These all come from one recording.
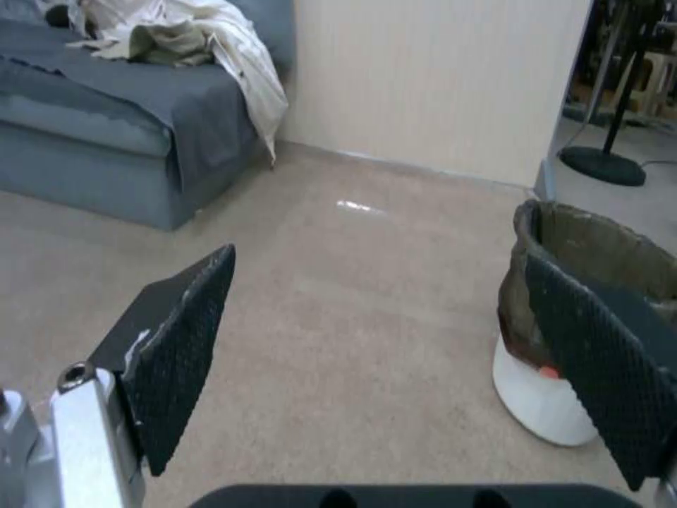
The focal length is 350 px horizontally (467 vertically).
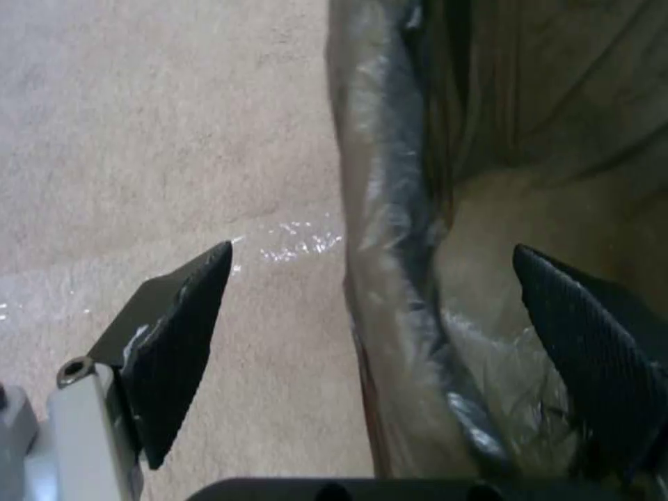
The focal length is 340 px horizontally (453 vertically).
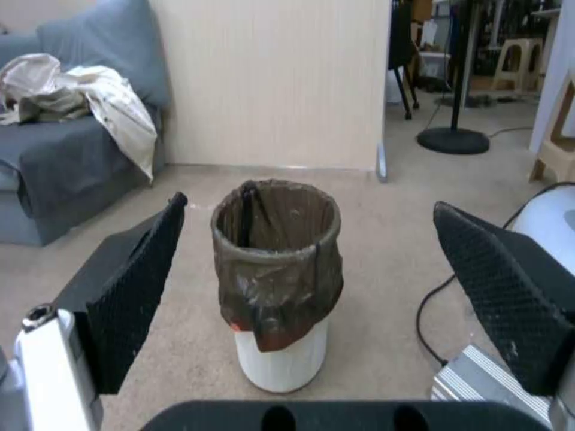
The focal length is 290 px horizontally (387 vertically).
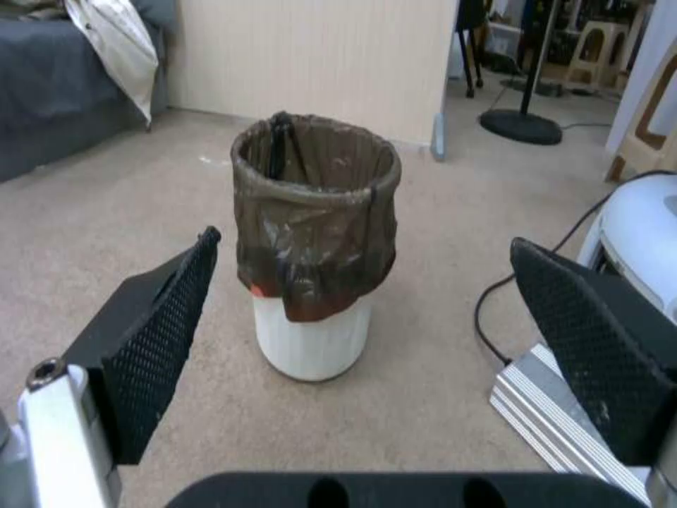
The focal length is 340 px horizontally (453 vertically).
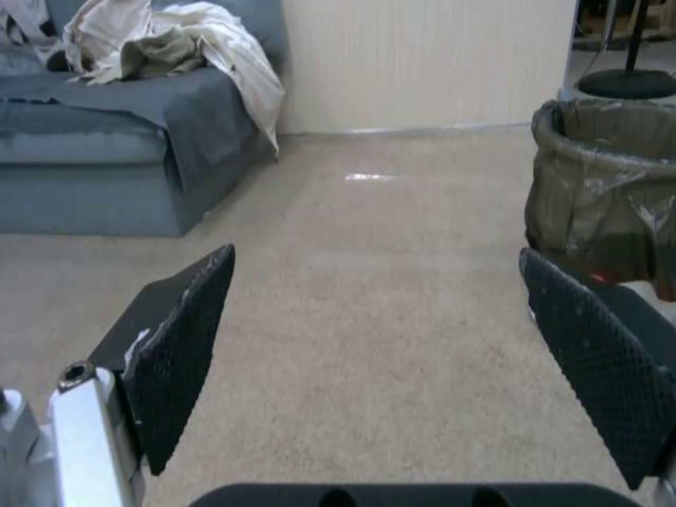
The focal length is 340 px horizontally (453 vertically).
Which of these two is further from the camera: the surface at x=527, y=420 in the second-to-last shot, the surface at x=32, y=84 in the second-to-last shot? The surface at x=32, y=84 in the second-to-last shot, by depth.
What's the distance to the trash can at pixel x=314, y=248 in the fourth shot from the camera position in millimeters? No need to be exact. It's roughly 427 mm from the lens.
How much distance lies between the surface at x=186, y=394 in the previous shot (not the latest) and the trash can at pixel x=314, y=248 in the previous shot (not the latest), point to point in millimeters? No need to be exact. roughly 246 mm
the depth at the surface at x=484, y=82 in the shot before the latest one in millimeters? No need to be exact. The depth is 2676 mm.
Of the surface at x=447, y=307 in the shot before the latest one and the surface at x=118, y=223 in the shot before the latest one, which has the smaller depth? The surface at x=447, y=307 in the shot before the latest one.
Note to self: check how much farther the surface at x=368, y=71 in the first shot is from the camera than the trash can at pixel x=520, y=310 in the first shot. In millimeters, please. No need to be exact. Around 844 mm deeper.
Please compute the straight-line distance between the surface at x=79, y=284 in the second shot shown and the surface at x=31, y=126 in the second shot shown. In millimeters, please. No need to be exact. roughly 164 mm
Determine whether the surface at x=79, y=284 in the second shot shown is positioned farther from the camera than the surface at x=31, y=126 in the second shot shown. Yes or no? No
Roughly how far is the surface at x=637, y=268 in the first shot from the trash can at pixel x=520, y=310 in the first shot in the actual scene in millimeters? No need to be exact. Close to 227 mm.
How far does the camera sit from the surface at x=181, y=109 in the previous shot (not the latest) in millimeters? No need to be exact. Maybe 1505 mm.
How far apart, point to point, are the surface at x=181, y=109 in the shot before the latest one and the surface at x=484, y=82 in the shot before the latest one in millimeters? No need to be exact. The distance is about 2231 mm.
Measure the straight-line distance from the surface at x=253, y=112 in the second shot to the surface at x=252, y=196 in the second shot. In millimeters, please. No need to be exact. They're about 83 mm apart.
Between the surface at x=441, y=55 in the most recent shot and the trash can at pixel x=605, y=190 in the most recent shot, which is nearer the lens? The trash can at pixel x=605, y=190 in the most recent shot is closer.
